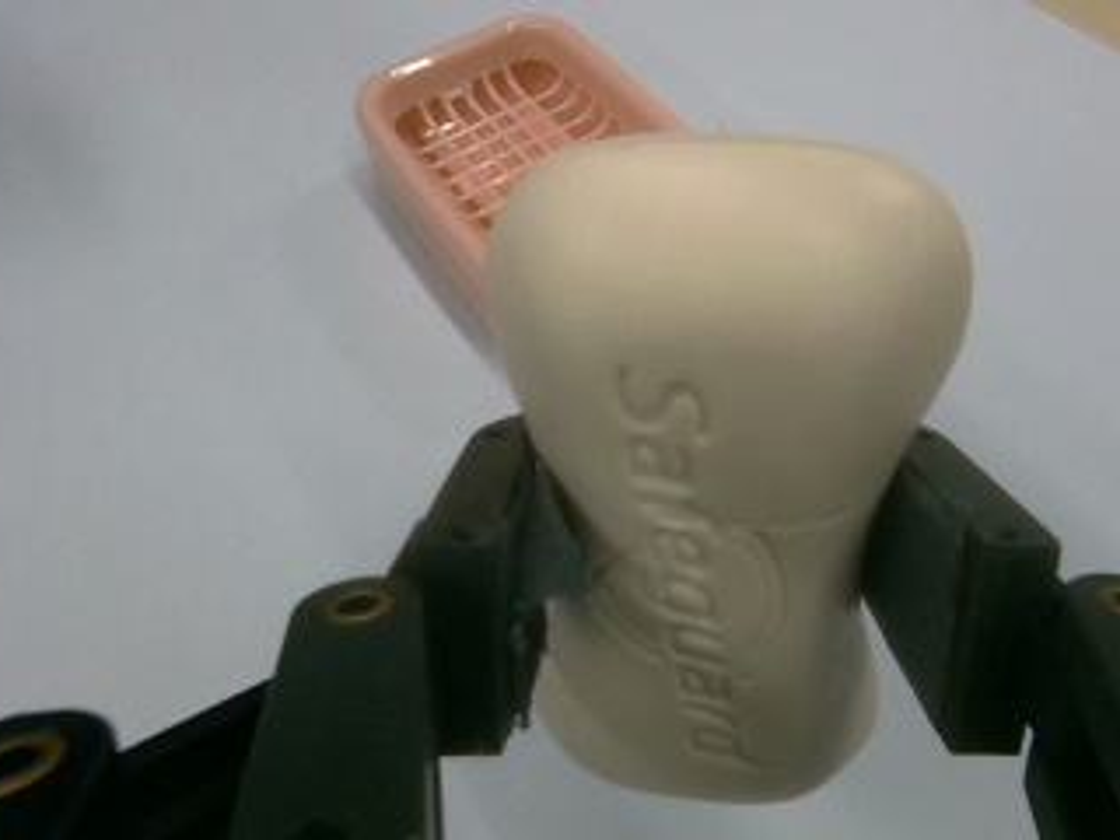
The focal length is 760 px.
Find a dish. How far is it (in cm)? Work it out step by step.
Location: (495, 134)
Edge pixels: (397, 232), (587, 42)
Apparent span = √((587 - 397)² + (232 - 42)²) = 269 px
True span ≈ 9.8 cm
Distance from the camera = focal length × true span / apparent span = 760 × 9.8 / 269 = 27.7 cm
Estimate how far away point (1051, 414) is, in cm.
22.9
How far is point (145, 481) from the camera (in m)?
0.22
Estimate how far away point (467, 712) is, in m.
0.07
